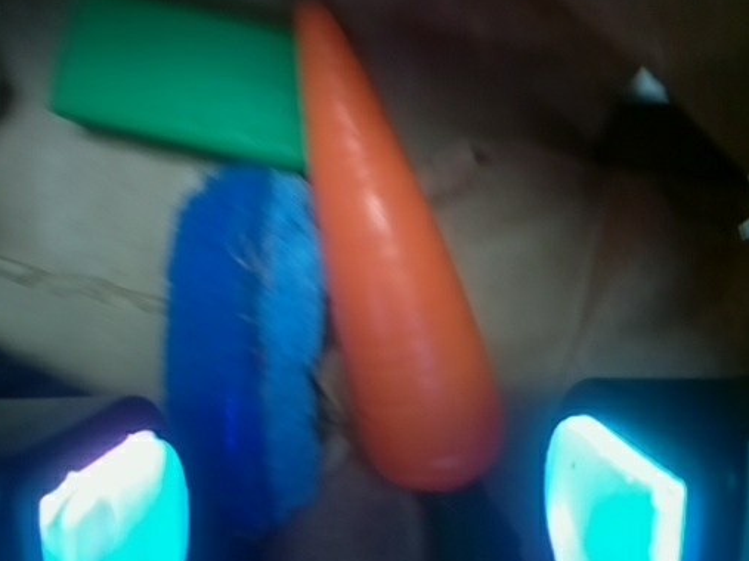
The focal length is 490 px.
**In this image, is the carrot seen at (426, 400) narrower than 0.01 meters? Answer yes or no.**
no

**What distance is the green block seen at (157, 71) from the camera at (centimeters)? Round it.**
That's 10 centimeters.

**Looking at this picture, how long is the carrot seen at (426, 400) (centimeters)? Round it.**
I'd put the carrot seen at (426, 400) at 10 centimeters.

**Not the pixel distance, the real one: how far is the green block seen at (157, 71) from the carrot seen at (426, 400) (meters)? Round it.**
Best guess: 0.09 meters.

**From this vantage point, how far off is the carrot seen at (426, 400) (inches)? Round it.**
Roughly 4 inches.

